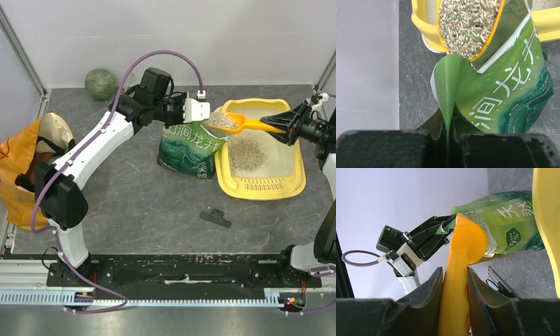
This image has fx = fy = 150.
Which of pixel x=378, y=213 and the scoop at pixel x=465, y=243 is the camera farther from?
It's pixel x=378, y=213.
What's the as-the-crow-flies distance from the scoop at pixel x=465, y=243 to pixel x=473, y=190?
It's about 84.0 cm.
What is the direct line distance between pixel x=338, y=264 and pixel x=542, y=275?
Roughly 277.9 cm.
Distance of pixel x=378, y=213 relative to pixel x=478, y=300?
My estimate is 98.2 cm.
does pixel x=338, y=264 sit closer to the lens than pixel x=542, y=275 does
Nope
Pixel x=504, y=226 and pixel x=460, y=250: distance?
Just about 11.8 cm.
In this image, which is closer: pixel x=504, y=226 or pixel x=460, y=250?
Pixel x=460, y=250, it seems.
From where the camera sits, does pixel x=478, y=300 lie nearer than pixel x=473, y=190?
Yep
